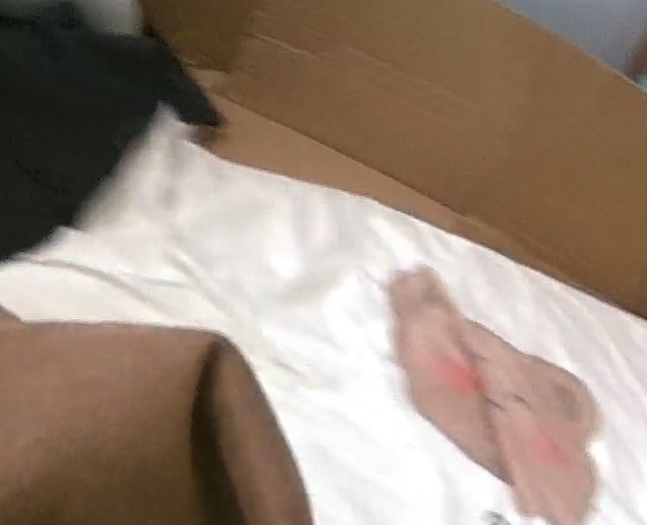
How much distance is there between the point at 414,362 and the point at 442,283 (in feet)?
0.35

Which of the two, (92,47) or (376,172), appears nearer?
(92,47)

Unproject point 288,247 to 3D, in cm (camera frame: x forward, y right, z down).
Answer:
(50.4, -2.6, -1.2)

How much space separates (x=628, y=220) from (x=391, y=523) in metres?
0.44

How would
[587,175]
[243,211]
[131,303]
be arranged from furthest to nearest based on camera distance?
[587,175] → [243,211] → [131,303]

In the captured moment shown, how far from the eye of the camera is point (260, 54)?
71.1 cm

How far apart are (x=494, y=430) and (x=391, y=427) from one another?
80 millimetres

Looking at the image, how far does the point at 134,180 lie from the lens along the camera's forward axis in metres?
0.47

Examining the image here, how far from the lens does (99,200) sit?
44.3 cm

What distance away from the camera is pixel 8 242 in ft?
1.27

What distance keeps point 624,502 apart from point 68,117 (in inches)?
18.88

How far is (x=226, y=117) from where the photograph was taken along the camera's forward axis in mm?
693

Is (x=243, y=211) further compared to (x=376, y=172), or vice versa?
(x=376, y=172)

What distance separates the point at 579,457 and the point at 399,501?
0.542 ft

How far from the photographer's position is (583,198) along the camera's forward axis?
65.3cm

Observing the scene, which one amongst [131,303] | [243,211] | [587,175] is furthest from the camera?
[587,175]

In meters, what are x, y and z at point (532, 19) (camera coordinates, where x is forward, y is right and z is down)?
(0.629, 0.209, -0.253)

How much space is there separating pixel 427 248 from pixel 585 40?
288mm

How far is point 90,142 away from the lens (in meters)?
0.44

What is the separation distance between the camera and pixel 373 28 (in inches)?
25.79

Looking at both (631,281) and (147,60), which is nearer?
(147,60)

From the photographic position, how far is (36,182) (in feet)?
1.34

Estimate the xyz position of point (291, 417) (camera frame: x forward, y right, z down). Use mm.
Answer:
(387, -18, 90)
